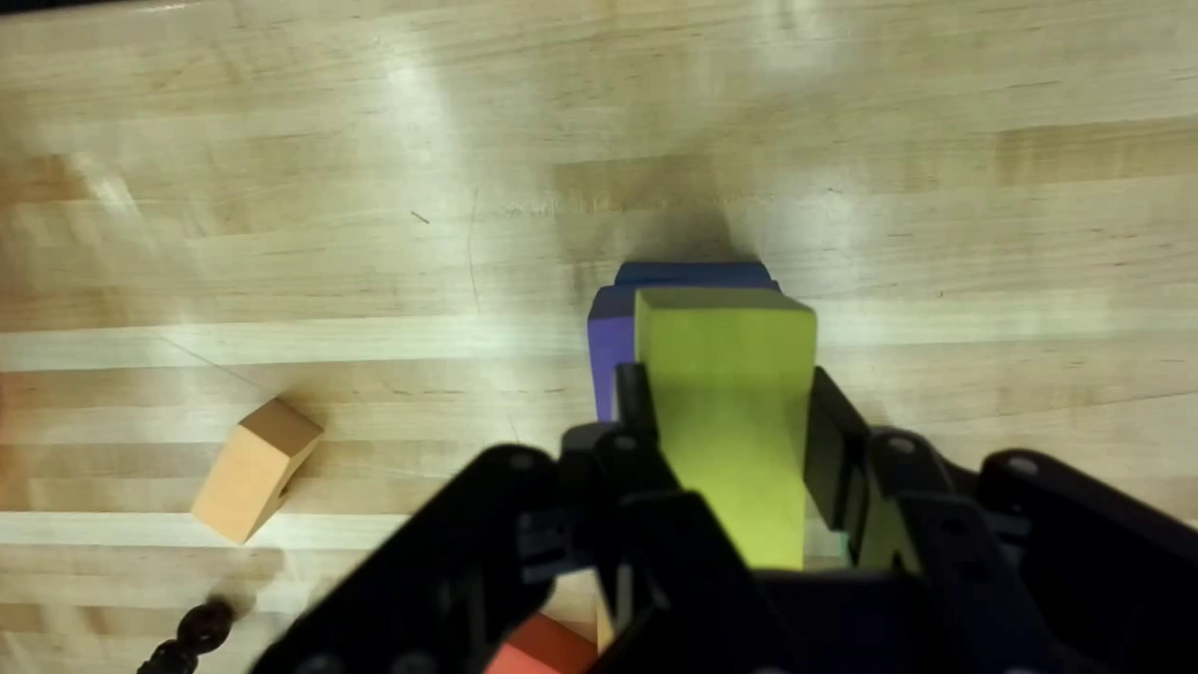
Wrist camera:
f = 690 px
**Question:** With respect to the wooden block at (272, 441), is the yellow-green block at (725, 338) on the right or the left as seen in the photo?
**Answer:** right

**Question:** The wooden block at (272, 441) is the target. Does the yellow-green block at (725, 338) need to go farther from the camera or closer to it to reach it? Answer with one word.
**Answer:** farther

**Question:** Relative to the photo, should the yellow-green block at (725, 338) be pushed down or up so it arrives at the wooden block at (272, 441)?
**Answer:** down

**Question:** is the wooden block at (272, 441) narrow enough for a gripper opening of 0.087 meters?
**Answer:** Yep.

